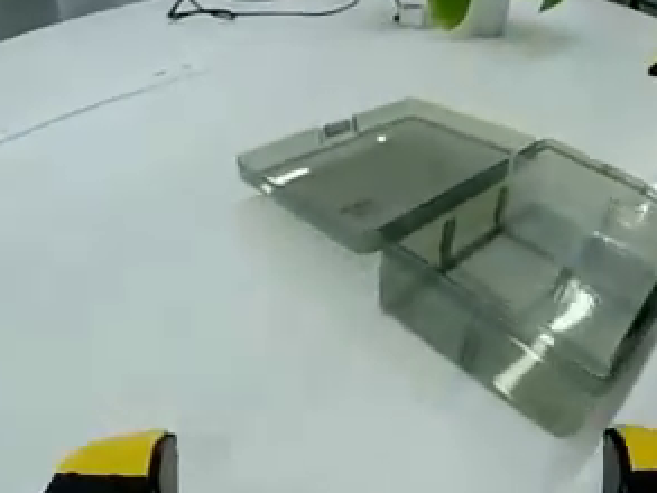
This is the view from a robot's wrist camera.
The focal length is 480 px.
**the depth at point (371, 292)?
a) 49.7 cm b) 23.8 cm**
b)

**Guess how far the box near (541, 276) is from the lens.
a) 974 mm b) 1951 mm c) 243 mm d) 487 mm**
c)

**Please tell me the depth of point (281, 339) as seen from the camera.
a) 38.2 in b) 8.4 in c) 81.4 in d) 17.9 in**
b)

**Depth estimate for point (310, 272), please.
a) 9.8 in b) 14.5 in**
a)

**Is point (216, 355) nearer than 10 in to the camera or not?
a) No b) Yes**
b)

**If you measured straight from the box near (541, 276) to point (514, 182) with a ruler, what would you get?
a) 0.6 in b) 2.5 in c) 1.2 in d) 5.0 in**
b)

